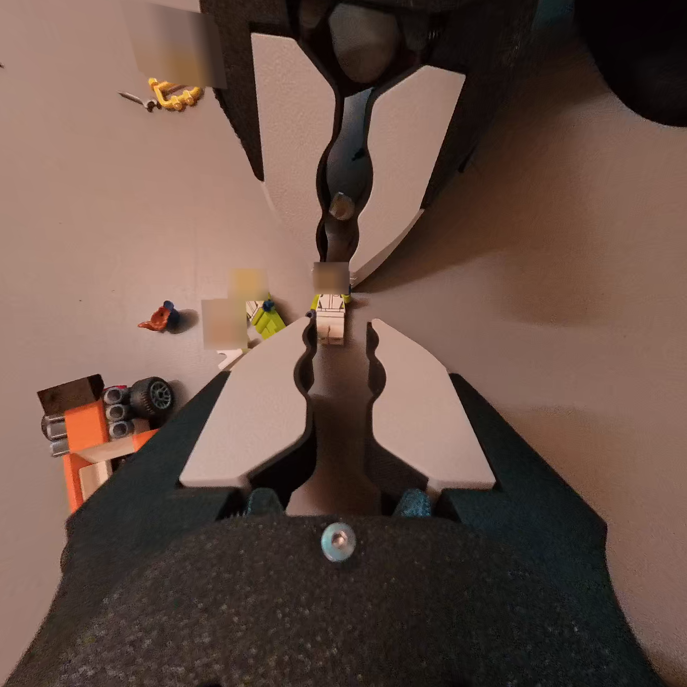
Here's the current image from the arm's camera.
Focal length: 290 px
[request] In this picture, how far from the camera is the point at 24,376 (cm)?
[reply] 17
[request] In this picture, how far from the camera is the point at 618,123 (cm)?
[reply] 16
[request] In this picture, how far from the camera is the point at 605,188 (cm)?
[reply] 16
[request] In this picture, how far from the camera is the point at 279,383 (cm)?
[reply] 9
